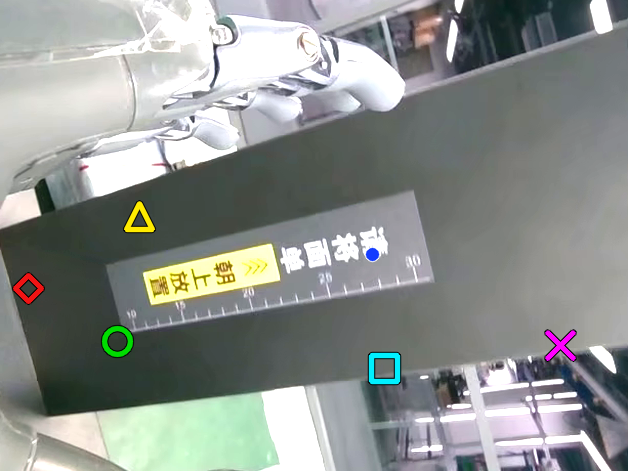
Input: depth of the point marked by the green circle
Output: Roughly 10.9 in
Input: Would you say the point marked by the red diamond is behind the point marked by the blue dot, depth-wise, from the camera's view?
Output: Yes
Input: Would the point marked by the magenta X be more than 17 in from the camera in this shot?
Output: No
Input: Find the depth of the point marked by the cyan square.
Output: Roughly 9.3 in
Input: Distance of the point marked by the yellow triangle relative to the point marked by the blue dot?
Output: Roughly 5.5 in
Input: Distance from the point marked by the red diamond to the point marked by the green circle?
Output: Roughly 3.1 in
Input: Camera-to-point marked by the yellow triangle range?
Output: Roughly 10.2 in
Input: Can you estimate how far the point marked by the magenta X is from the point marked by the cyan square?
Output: Roughly 3.2 in
